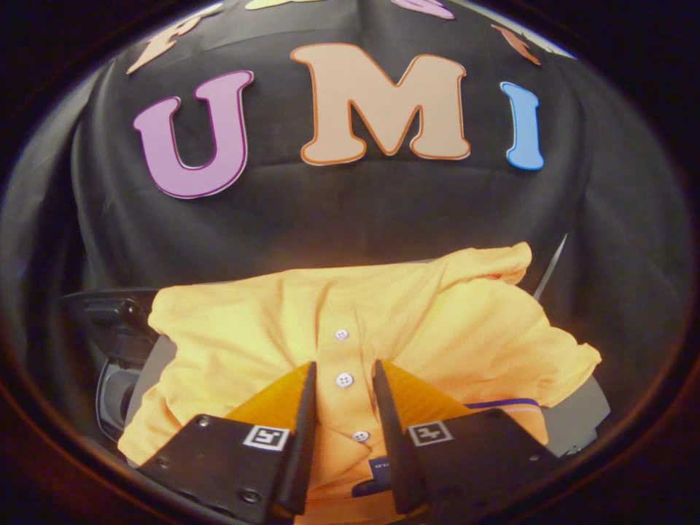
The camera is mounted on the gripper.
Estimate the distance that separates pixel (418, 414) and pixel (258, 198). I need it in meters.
About 0.46 m.
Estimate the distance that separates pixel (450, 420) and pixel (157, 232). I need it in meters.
About 0.64 m.
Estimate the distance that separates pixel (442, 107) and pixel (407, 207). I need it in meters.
About 0.28 m.
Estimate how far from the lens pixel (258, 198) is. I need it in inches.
It's 17 in away.
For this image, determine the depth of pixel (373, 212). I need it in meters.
It's roughly 0.49 m from the lens.
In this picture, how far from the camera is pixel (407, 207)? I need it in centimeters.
It's 49 cm away.
